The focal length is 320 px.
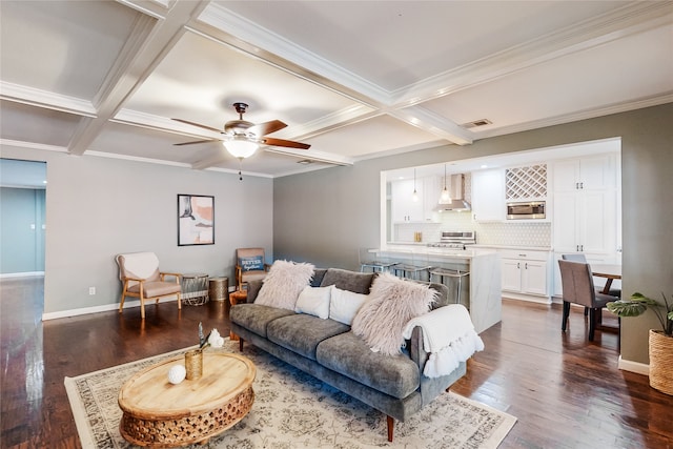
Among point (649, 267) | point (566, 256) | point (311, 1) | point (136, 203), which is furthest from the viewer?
point (136, 203)

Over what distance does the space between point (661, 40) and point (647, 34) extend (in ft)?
0.57

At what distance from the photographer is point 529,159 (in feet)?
19.2

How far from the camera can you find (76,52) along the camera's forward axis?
2232 millimetres

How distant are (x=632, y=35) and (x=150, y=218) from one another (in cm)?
639

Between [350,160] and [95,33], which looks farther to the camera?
[350,160]

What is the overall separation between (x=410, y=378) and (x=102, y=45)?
299cm

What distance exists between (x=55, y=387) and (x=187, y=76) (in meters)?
2.83

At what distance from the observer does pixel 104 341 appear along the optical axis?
151 inches

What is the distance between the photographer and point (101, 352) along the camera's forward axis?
11.4ft

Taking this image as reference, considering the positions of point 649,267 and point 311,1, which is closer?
point 311,1

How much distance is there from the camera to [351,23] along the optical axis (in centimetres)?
191

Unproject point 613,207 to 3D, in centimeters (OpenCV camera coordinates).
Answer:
(454, -28, 525)

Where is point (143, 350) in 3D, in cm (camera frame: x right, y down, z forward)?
(-214, 140, 354)

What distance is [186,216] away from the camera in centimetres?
609

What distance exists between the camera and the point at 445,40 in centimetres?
210

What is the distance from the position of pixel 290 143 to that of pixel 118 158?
3.69 meters

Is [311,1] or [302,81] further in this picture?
[302,81]

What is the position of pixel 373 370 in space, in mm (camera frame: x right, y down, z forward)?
(246, 962, 2107)

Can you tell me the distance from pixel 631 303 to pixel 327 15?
3473 mm

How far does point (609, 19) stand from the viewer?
185 cm

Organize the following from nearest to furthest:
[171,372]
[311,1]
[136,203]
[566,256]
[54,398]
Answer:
[311,1] < [171,372] < [54,398] < [566,256] < [136,203]

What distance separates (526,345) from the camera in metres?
3.73
